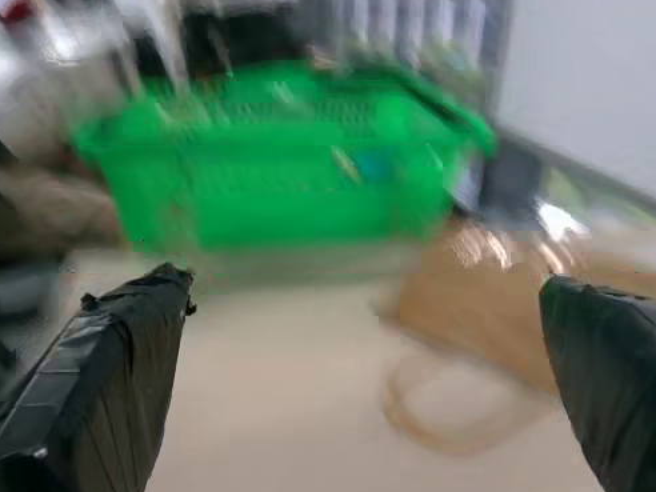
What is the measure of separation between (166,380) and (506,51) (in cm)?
109.5

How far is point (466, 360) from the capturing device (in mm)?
367

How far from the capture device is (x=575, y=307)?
89mm

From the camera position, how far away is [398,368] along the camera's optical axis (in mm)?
364

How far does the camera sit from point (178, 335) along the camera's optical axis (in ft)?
0.310

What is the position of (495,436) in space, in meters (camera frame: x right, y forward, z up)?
(0.096, 0.303, -0.110)

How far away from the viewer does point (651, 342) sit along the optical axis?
2.79 inches

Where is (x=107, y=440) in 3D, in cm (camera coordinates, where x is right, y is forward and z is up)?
(-2.7, 6.4, -2.4)

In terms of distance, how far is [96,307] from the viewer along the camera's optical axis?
0.244ft

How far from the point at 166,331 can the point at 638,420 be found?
72mm

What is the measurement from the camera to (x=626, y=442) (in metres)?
0.075

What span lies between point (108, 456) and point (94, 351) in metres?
0.013

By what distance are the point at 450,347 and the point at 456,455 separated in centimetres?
9.5

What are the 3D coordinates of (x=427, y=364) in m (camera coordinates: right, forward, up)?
(0.069, 0.367, -0.083)

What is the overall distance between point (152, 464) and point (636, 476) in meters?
0.071

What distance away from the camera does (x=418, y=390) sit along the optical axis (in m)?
0.344

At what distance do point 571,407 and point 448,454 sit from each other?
8.60 inches

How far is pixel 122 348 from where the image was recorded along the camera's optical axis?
0.226 ft
